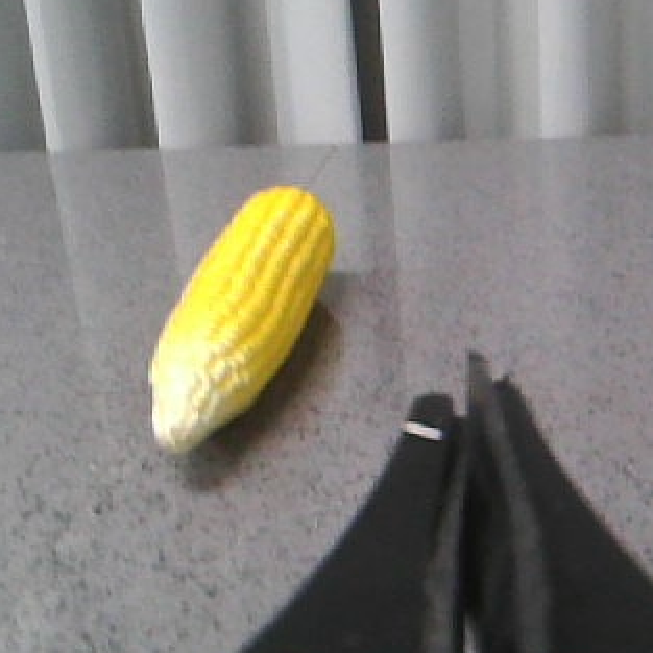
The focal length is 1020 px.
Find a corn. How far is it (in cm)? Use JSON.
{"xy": [234, 326], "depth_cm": 35.8}
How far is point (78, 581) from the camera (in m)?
0.291
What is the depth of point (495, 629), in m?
0.080
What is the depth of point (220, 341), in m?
0.350
